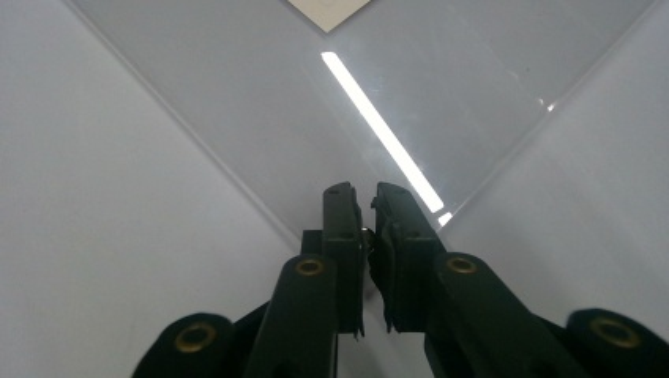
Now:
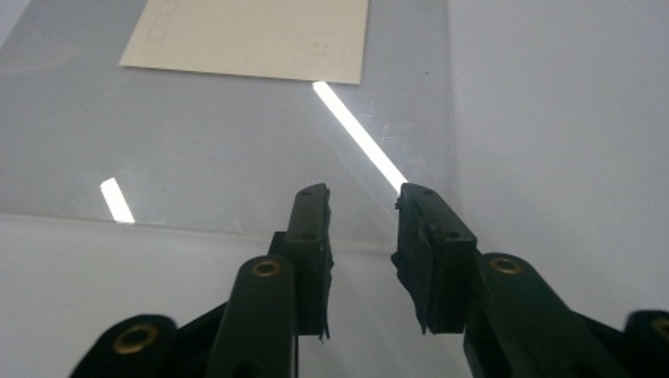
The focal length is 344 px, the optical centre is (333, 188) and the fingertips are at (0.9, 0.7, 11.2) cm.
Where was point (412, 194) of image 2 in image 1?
[385, 193]
